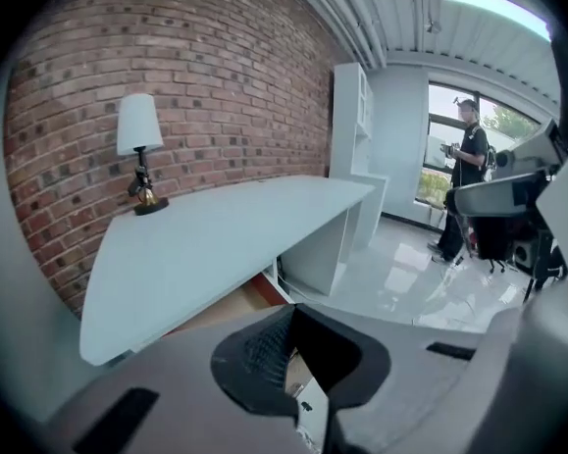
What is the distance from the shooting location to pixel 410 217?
82.67 inches

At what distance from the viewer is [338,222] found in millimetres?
767

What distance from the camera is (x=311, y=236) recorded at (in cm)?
93.7

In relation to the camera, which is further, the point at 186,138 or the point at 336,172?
the point at 336,172

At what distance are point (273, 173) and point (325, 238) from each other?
59.0 centimetres

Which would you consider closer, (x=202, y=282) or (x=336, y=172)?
(x=202, y=282)

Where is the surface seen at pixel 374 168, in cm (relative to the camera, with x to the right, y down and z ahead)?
(156.2, -104.0, 224.1)

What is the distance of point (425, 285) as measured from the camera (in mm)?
954

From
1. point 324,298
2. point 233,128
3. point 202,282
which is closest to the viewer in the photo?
point 202,282

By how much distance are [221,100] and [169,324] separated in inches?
35.40

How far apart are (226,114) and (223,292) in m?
0.845

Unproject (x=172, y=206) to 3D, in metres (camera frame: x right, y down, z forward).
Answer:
(-0.414, -0.078, 0.478)

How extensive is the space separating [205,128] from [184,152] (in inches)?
6.05

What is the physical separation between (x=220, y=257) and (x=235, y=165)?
715 millimetres

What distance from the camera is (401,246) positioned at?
153.5 cm

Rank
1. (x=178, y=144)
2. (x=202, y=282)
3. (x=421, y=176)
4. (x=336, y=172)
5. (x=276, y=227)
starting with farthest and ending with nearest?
(x=421, y=176)
(x=336, y=172)
(x=178, y=144)
(x=276, y=227)
(x=202, y=282)

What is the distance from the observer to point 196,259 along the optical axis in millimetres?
223

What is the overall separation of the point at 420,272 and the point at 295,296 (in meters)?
1.275

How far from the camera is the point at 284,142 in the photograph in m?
1.024

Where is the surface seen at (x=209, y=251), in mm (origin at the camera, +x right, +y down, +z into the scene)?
(-131, 42, 244)

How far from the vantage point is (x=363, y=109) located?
1.273 m

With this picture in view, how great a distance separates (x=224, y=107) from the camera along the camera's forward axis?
61.7 cm
